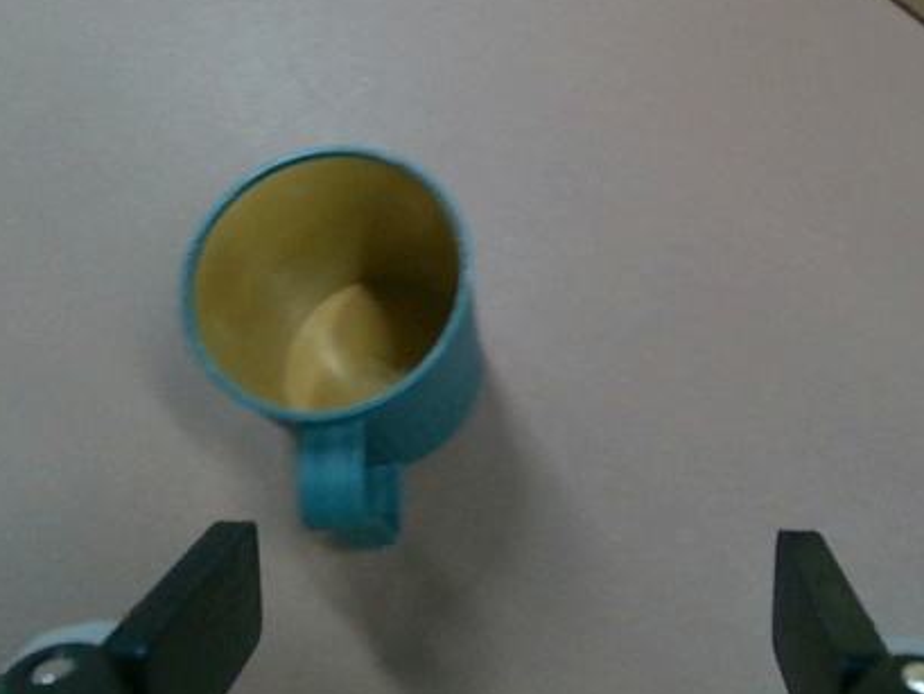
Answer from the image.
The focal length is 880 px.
**Question:** Which way, left or right, would I slide the gripper in a photo edit to move it away from the cup?
**Answer:** right

**Question:** Which side of the gripper, right or left, faces toward the cup in the camera image?
**Answer:** left

